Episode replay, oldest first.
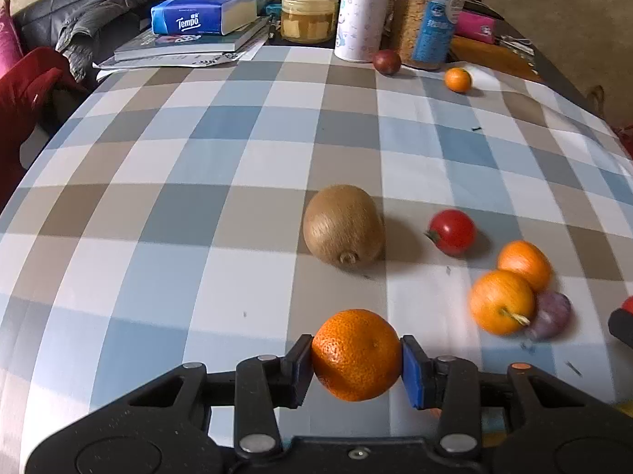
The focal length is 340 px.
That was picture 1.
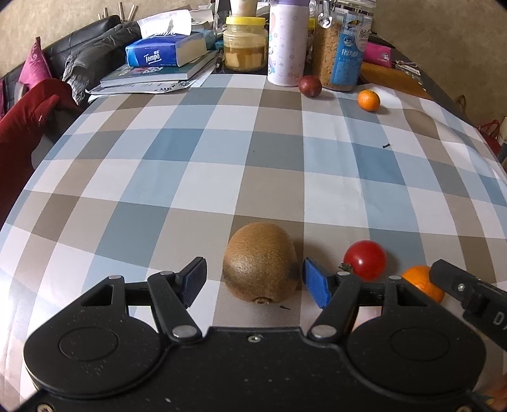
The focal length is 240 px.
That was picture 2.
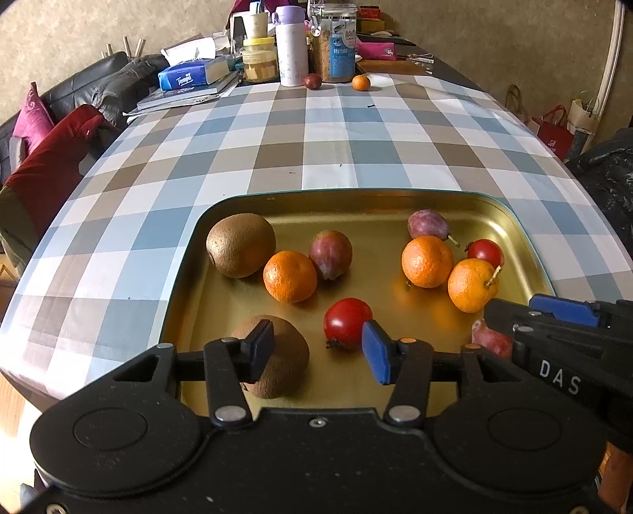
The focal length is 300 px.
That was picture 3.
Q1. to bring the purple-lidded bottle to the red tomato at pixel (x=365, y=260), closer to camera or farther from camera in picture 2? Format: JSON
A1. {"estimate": "closer"}

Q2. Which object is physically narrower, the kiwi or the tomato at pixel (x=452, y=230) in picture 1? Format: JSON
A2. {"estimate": "tomato"}

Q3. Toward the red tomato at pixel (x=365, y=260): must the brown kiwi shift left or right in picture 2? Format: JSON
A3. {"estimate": "right"}

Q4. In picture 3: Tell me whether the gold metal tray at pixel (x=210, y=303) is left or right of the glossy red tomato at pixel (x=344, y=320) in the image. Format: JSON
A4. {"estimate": "left"}

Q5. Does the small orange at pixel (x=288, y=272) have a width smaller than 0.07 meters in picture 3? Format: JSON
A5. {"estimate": true}

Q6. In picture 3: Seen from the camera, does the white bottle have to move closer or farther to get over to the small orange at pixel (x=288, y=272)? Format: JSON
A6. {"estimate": "closer"}

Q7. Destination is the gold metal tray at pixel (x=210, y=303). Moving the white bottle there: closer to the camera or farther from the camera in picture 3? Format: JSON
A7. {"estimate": "closer"}

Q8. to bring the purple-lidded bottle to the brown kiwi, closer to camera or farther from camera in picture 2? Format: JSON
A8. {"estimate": "closer"}

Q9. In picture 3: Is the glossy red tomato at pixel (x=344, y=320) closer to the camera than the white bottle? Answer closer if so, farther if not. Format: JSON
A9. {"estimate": "closer"}

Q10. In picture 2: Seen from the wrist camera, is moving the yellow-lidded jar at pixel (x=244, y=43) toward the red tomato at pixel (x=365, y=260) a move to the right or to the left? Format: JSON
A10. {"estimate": "right"}

